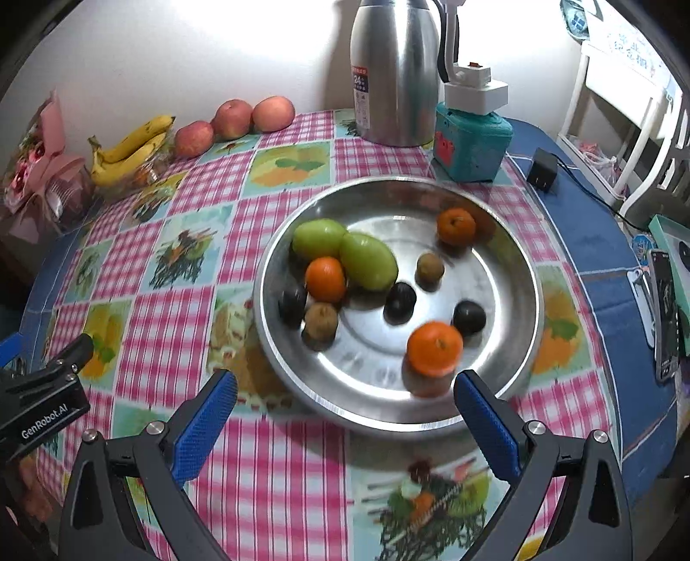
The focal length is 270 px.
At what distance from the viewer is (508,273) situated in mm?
205

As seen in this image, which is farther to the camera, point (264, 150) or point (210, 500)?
point (264, 150)

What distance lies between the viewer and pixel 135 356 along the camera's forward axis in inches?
8.11

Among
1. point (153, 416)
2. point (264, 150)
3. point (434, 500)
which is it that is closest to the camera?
point (434, 500)

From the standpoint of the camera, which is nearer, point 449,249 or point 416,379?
point 416,379

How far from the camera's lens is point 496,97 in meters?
0.213

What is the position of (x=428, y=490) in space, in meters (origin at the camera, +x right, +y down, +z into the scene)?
(0.057, 0.141, 0.131)

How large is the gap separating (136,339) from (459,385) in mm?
300

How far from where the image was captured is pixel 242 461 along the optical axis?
0.154 metres

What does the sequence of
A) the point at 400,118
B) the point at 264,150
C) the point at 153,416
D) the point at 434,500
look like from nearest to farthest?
1. the point at 434,500
2. the point at 153,416
3. the point at 400,118
4. the point at 264,150

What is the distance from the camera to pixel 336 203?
0.252 meters

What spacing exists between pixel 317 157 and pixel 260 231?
0.467ft

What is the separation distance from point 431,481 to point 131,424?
0.885 feet

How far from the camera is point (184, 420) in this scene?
6.5 cm

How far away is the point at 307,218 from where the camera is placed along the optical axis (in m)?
0.241

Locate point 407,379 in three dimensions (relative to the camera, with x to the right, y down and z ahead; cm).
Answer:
(4.6, 7.3, 18.2)

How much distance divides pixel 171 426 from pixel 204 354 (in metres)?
0.161

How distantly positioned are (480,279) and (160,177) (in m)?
0.538

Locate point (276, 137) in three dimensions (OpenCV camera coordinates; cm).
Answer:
(-11.3, -24.0, 38.6)

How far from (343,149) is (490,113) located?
205 mm

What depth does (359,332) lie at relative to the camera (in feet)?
0.673

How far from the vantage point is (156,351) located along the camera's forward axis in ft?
0.682

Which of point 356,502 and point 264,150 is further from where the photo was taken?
point 264,150
